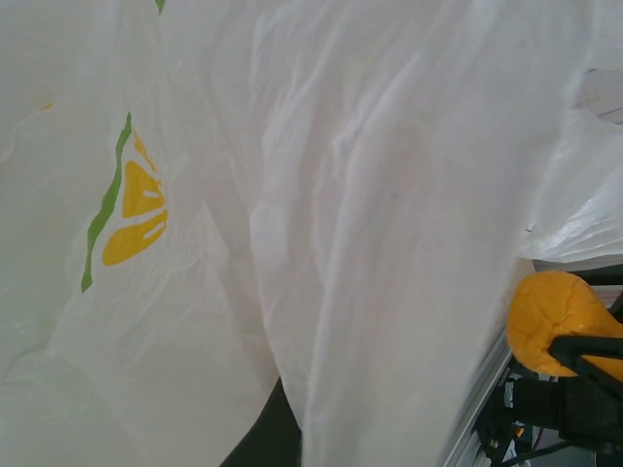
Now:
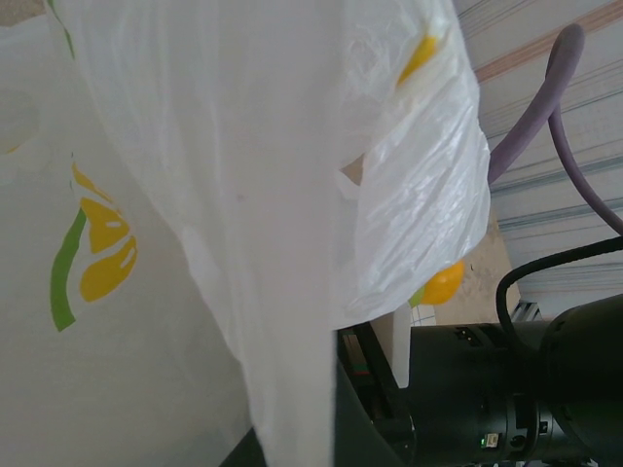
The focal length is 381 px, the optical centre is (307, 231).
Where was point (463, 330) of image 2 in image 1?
moved
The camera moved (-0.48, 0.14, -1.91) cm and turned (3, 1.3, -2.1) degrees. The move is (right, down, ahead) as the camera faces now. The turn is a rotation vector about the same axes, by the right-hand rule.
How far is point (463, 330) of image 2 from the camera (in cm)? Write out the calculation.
Match in image 1: it moved, so can't triangulate
Depth ≈ 16.0 cm
